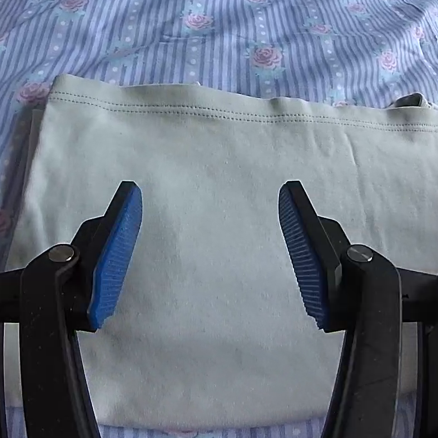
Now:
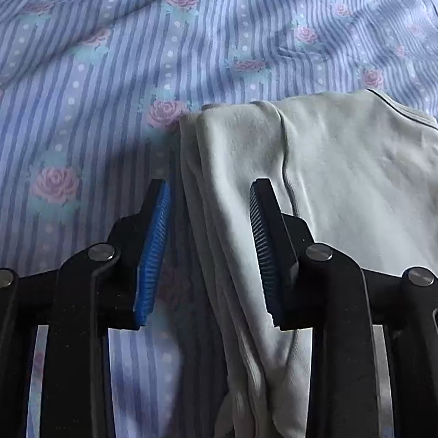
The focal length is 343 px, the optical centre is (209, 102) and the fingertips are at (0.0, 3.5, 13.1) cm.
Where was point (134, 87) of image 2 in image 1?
[19, 74]
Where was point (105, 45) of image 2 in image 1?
[3, 44]
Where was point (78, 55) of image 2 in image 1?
out of view
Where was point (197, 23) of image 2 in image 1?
[81, 21]
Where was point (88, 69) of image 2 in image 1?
out of view
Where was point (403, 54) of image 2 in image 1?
[323, 31]
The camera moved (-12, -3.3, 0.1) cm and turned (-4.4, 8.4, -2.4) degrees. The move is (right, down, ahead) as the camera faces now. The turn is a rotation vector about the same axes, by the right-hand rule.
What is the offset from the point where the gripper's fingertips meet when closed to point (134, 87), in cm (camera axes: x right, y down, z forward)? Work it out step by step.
Same point in image 1: (19, 74)
Lens distortion: too large to triangulate
Estimated depth ~ 18.7 cm
Right of the camera = (x - centre x) * depth / focal length = (134 - 209) * 18.7 / 343 = -4.1 cm
Down from the camera = (y - centre y) * depth / focal length = (87 - 102) * 18.7 / 343 = -0.8 cm
Offset = (right, down, depth) - fingertips = (-4.1, -0.8, 18.7) - (0.0, 3.5, 13.1) = (-4.1, -4.3, 5.6) cm
Between the fingers? no
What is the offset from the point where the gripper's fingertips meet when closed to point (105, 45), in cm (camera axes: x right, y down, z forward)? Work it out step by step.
Same point in image 1: (3, 44)
Lens distortion: too large to triangulate
Estimated depth ~ 18.9 cm
Right of the camera ~ -6.0 cm
Down from the camera ~ -3.3 cm
Offset = (right, down, depth) - fingertips = (-6.0, -3.3, 18.9) - (0.0, 3.5, 13.1) = (-6.0, -6.8, 5.8) cm
Between the fingers? no
